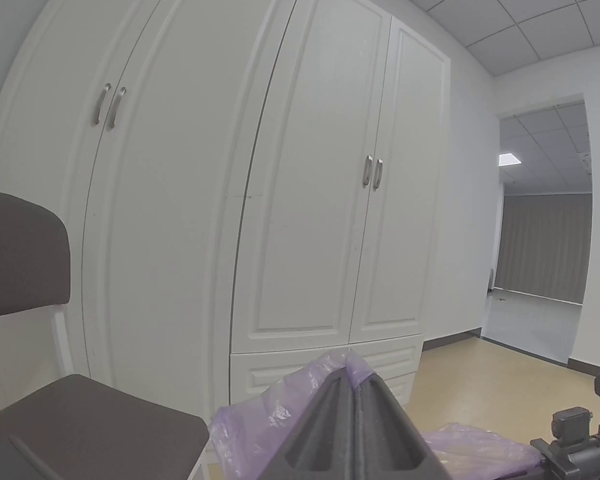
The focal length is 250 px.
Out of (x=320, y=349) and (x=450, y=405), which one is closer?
(x=320, y=349)

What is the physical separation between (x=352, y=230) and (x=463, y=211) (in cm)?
161.4

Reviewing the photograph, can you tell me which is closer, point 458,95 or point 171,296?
point 171,296

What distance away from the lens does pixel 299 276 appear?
74.9 cm

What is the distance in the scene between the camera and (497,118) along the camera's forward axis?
2059 millimetres

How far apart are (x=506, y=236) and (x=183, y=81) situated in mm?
7342

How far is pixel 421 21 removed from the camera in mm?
1588

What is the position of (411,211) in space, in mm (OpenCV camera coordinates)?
(420, -111, 893)

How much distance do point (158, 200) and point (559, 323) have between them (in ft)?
15.09

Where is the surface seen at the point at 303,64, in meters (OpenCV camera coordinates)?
(-0.009, -0.550, 0.700)

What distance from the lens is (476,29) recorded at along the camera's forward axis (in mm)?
1529

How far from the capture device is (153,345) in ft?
1.99

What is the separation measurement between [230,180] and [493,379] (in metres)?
1.91

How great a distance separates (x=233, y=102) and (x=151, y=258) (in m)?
0.46

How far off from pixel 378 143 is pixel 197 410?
3.413ft

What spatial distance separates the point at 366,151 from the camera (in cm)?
80.3

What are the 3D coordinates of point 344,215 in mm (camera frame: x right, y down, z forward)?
(139, -80, 790)

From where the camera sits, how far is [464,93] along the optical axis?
180.5cm

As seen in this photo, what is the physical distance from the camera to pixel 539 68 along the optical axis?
4.877 ft

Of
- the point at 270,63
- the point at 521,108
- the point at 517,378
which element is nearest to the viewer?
the point at 270,63

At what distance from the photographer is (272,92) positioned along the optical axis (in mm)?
676

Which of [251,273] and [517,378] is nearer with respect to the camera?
[251,273]

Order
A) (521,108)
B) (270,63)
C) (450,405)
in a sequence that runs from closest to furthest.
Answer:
(270,63), (450,405), (521,108)
